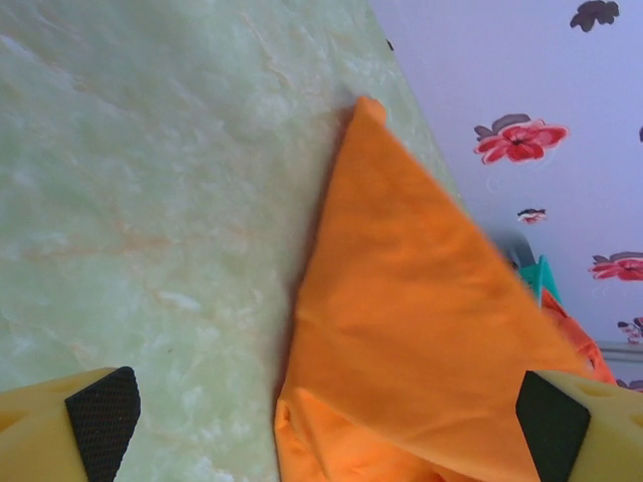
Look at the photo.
(1) Check which of pixel (210, 309) and pixel (16, 189) is farther from the camera.
[A] pixel (16, 189)
[B] pixel (210, 309)
Solution: B
(2) Check which of pixel (552, 316) and pixel (94, 424) is farther from the camera.
[A] pixel (552, 316)
[B] pixel (94, 424)
Solution: A
(3) Check which of pixel (557, 65) and pixel (579, 468) is farther from the camera.
[A] pixel (557, 65)
[B] pixel (579, 468)
Solution: A
(4) Find the distance between pixel (176, 423) and the camera.
[A] 24 cm
[B] 14 cm
Solution: A
(5) need distance pixel (16, 189) to pixel (94, 424)
[A] 16 cm
[B] 29 cm
Solution: A
